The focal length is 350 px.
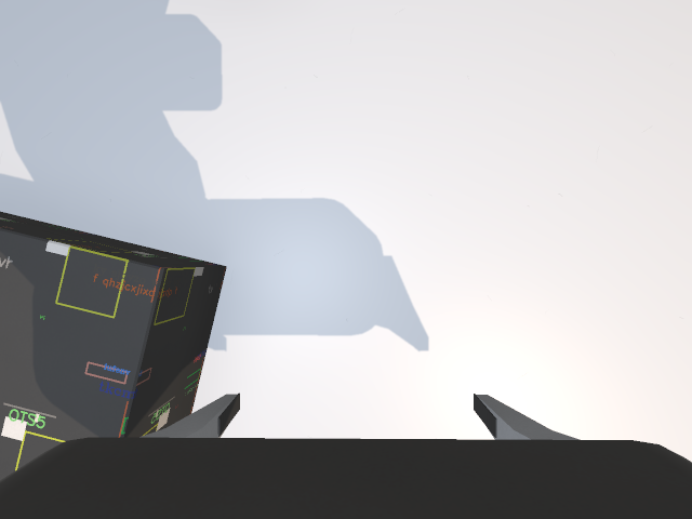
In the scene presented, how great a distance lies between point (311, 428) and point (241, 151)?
0.542 ft

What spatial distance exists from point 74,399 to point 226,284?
86mm

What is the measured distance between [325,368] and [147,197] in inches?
5.68

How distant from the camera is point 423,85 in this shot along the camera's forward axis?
201 mm

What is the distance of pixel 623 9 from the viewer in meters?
0.198

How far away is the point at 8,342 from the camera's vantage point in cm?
13.7

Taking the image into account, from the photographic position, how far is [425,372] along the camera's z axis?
0.199m

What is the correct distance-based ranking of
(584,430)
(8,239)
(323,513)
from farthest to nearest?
1. (584,430)
2. (8,239)
3. (323,513)

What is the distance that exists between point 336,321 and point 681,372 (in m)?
0.195

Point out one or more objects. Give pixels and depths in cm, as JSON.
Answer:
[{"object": "box", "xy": [95, 336], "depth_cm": 13.6}]

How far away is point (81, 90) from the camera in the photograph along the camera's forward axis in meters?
0.207

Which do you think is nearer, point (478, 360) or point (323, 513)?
point (323, 513)

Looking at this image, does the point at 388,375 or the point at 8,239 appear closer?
the point at 8,239

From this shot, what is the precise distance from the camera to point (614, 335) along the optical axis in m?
0.196

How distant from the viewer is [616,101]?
0.647ft

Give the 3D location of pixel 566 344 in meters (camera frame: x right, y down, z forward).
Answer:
(0.124, 0.048, 0.197)

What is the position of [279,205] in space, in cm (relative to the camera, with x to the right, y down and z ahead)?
(-3.9, -3.1, 20.2)

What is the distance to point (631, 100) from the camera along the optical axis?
0.646ft
